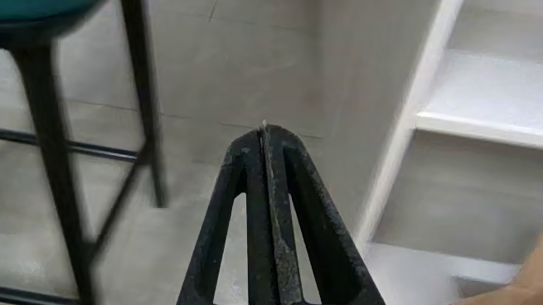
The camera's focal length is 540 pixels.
Comparing pixel <307, 24> and pixel <433, 232>, the more distant object is pixel <307, 24>.
From the look of it, pixel <482, 79> is two feet from the camera.
Of pixel <249, 17> and pixel <217, 93>, the one nearer the lens is pixel <217, 93>.
The distance of pixel <239, 40> from pixel <217, 93> is about one foot.
Seen from the camera, pixel <316, 63> lies at a depth of five feet.
The distance from pixel <316, 63> to pixel <249, 17> is one foot.
The picture puts pixel <239, 40> at a depth of six feet.
The actual distance between pixel <433, 232> and pixel <307, 24> is close to three feet.
